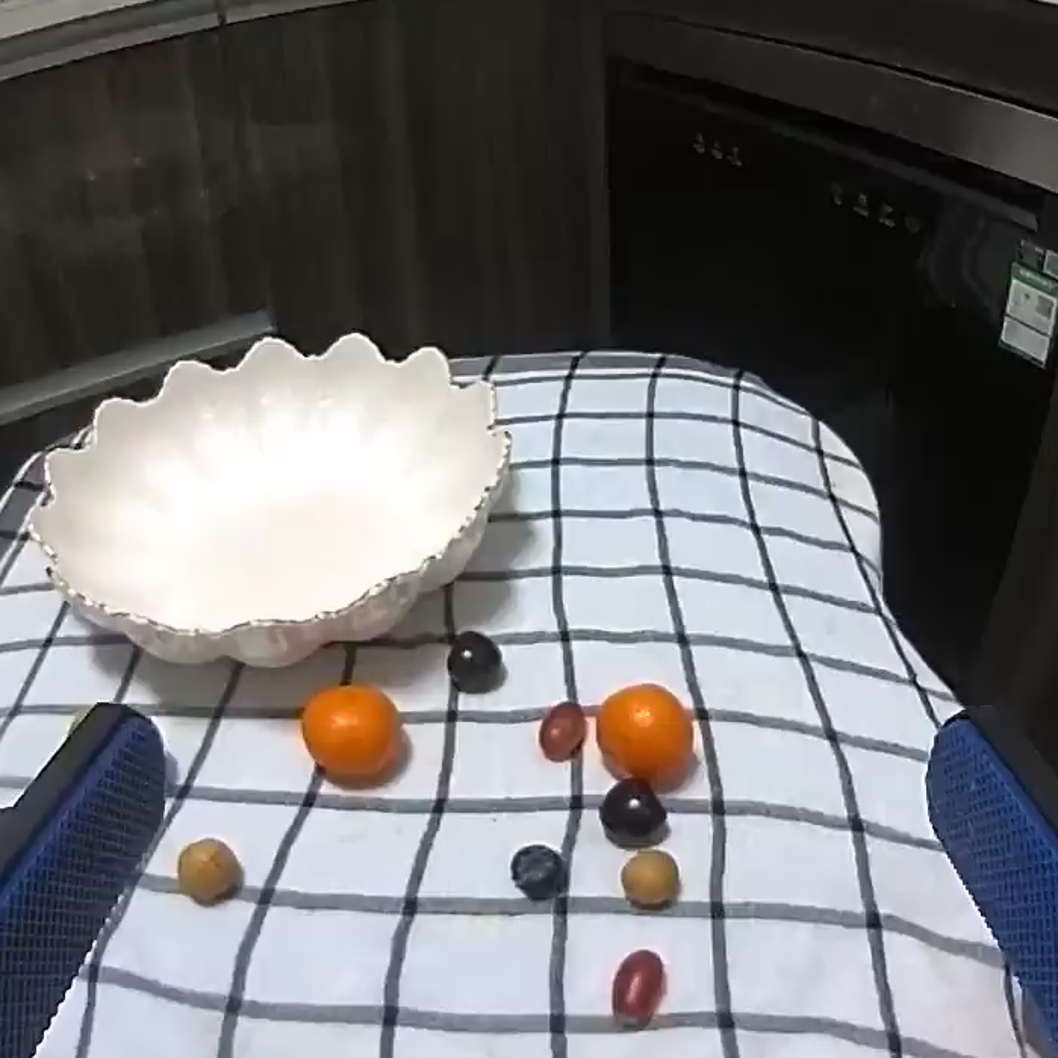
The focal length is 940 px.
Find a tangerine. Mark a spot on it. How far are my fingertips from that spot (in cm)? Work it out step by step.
Where the fingertips would meet: pixel (552, 691), depth: about 12.9 cm
Tangerine: pixel (647, 731), depth: about 37.5 cm
Ahead = object depth - fingertip depth = 37.5 - 12.9 = 24.6 cm
Right of the fingertips: about 4.2 cm
Down from the fingertips: about 8.8 cm
Total distance = sqrt(ahead^2 + right^2 + down^2) = sqrt(24.6^2 + 4.2^2 + 8.8^2) = 26.5 cm
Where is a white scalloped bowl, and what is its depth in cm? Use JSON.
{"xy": [259, 513], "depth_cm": 57.5}
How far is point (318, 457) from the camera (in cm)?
61.3
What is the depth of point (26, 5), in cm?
67.4
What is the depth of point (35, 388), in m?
0.865
